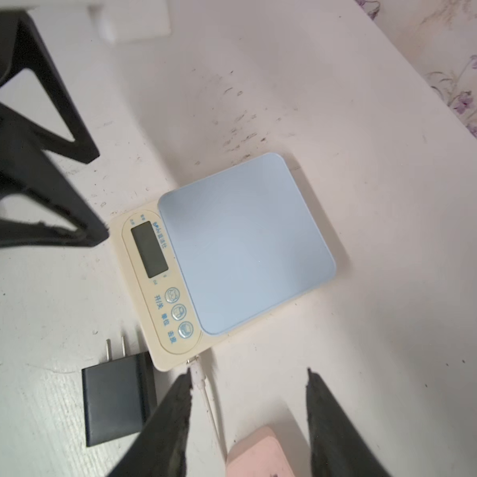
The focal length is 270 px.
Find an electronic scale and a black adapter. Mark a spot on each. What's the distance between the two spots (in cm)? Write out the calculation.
Electronic scale: pixel (223, 251), depth ~ 23.1 cm
Black adapter: pixel (117, 383), depth ~ 20.3 cm
Offset across the image ~ 12.1 cm
Depth offset = 23.1 - 20.3 = 2.8 cm
Straight-line distance = sqrt(offset across the image**2 + depth offset**2) = sqrt(12.1**2 + 2.8**2) = 12.4 cm
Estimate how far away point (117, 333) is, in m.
0.24
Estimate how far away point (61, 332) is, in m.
0.23
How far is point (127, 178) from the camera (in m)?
0.28
